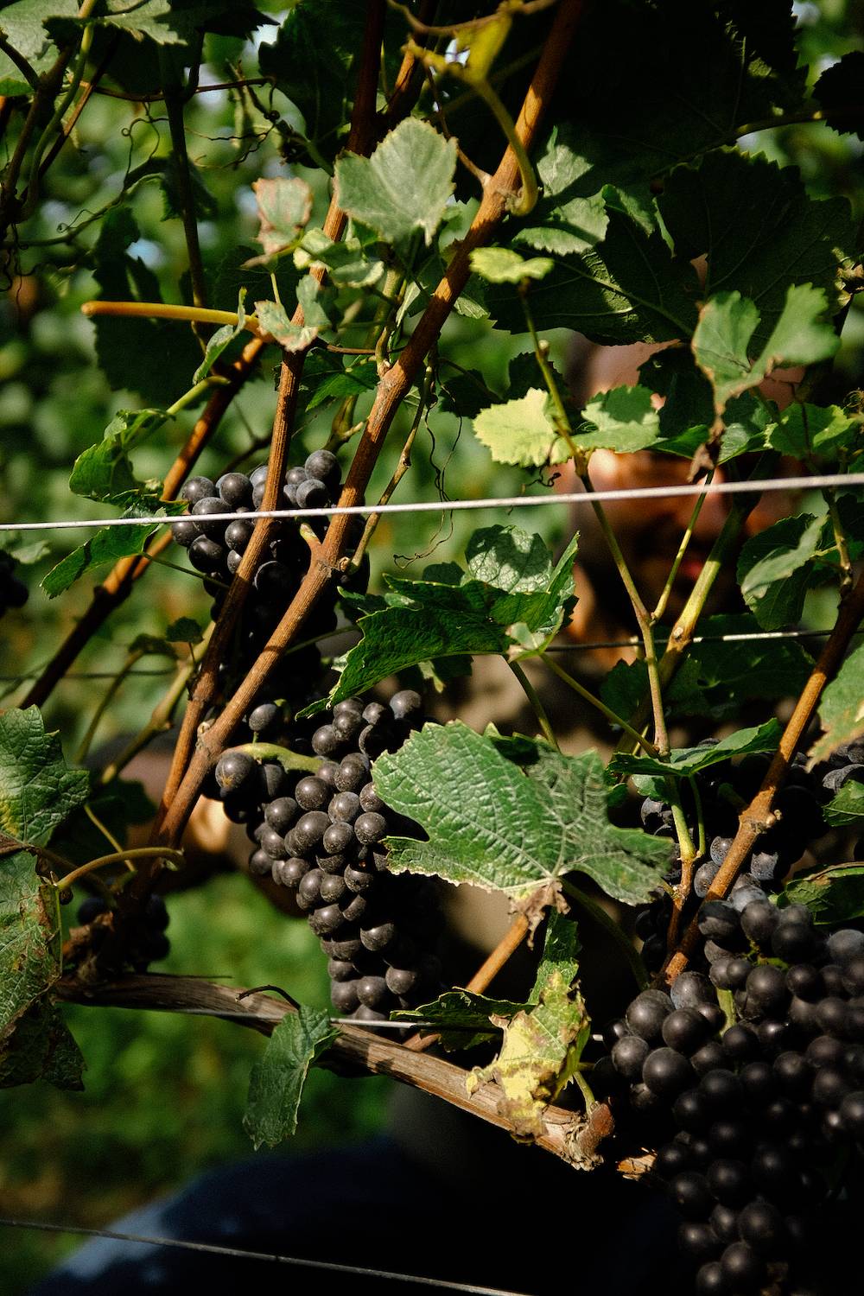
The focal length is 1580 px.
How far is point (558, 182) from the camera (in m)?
0.635
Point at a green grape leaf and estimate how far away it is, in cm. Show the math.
Pixel: (511, 816)
Edge pixels: (373, 775), (666, 863)
Span in pixels = sqrt((666 - 373)^2 + (863 - 775)^2) = 306 px
Actual span: about 11.4 cm
Depth = focal length * actual span / span in pixels = 1580 * 11.4 / 306 = 58.9 cm
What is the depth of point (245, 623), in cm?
71.0
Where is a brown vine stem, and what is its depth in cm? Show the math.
Pixel: (344, 1049)
Edge pixels: (64, 979), (596, 1138)
Span in pixels = sqrt((596 - 64)^2 + (1138 - 979)^2) = 555 px
Actual span: about 23.5 cm
Depth = focal length * actual span / span in pixels = 1580 * 23.5 / 555 = 66.9 cm
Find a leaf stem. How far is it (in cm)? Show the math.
Pixel: (640, 619)
Edge pixels: (586, 469), (666, 754)
Span in pixels = sqrt((666 - 586)^2 + (754 - 469)^2) = 296 px
Actual span: about 11.5 cm
Depth = focal length * actual span / span in pixels = 1580 * 11.5 / 296 = 61.4 cm
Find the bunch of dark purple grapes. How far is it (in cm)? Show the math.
Pixel: (345, 855)
Edge pixels: (301, 733), (389, 1011)
Span in pixels = sqrt((389 - 301)^2 + (1011 - 733)^2) = 292 px
Actual span: about 12.8 cm
Depth = focal length * actual span / span in pixels = 1580 * 12.8 / 292 = 69.3 cm
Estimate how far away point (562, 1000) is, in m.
0.582
